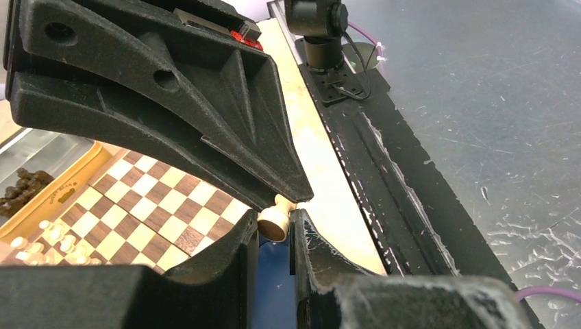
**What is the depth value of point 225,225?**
36.6 cm from the camera.

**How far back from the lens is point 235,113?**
That's 13.7 cm.

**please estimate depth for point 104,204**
Approximately 41.6 cm.

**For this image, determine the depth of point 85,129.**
Its depth is about 12.4 cm.

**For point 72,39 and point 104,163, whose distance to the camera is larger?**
Probably point 104,163.

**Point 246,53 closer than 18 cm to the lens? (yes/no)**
yes

